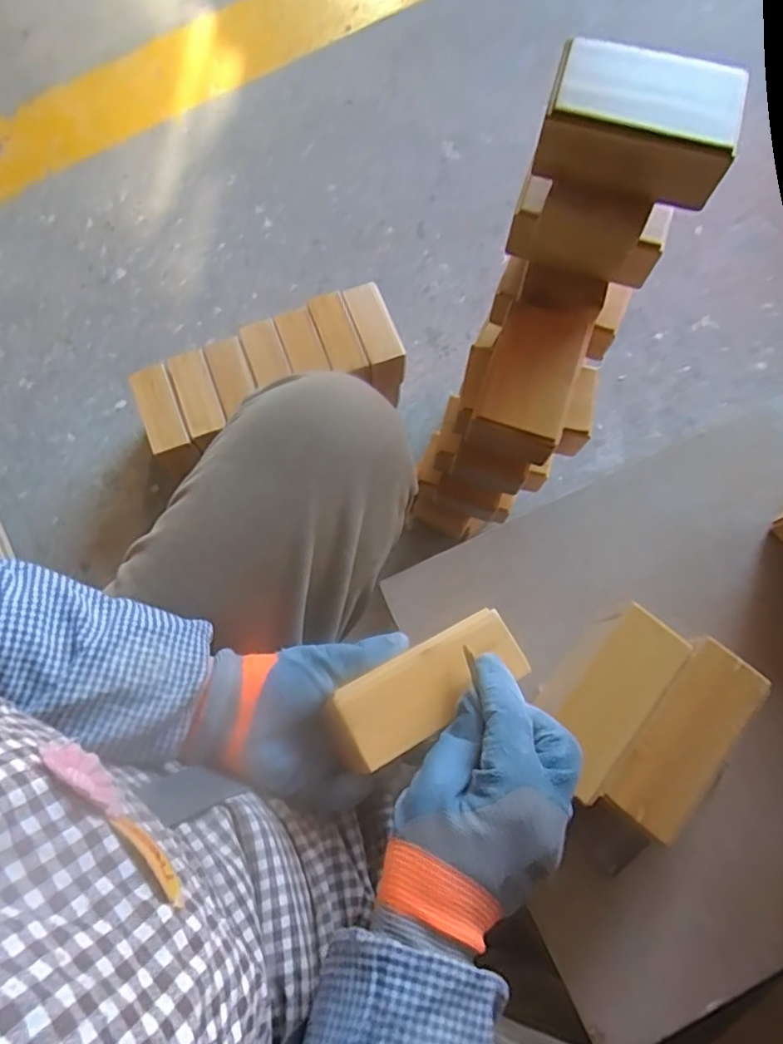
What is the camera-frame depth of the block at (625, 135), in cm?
40.7
